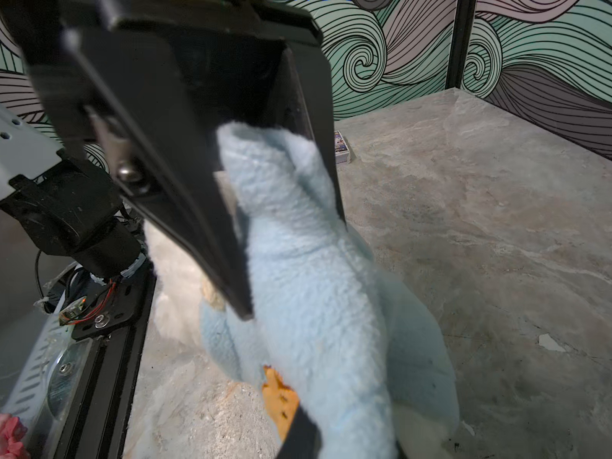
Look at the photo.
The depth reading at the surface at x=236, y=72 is 3.9 inches.
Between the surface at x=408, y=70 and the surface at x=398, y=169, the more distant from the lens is the surface at x=408, y=70.
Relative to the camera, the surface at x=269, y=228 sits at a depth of 2.7 inches.
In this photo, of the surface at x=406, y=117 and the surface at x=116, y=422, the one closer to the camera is the surface at x=116, y=422.
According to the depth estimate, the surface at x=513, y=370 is 8.4 inches from the camera.
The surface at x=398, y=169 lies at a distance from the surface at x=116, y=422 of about 18.6 inches.
